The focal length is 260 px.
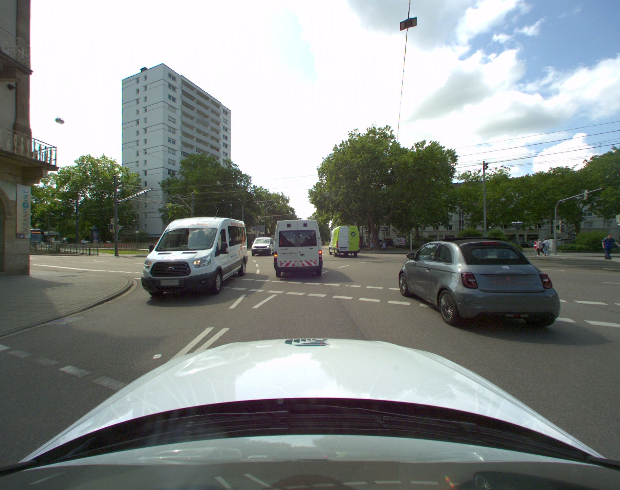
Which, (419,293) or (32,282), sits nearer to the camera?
(419,293)

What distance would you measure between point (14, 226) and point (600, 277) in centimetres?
2272

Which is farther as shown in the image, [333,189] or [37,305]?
[333,189]

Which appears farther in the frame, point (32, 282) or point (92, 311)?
point (32, 282)

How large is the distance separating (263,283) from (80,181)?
2714 inches

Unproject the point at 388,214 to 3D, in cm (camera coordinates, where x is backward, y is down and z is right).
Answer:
(-4281, -487, 1283)

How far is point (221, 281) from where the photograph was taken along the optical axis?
8004 mm

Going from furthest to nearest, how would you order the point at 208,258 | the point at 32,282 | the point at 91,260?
the point at 91,260 → the point at 32,282 → the point at 208,258

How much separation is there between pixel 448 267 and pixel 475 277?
0.59 metres

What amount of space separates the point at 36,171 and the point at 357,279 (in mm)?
14058

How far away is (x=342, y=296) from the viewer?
6897 millimetres

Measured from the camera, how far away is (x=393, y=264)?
15335 mm

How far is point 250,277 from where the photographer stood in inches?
421

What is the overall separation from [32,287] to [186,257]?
5.66 metres

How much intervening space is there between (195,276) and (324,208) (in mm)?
37937

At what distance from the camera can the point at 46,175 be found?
35.3ft

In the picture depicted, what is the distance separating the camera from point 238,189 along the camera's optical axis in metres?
60.1

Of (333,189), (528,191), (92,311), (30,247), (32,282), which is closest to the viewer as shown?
(92,311)

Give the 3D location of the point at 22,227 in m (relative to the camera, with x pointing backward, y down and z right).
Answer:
(-10.56, -0.70, -12.07)

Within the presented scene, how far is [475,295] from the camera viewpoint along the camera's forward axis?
414 cm

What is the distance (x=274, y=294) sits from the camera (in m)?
7.35

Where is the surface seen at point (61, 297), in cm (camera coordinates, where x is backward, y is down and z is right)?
(-698, 141, -684)

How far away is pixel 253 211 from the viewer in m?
61.5
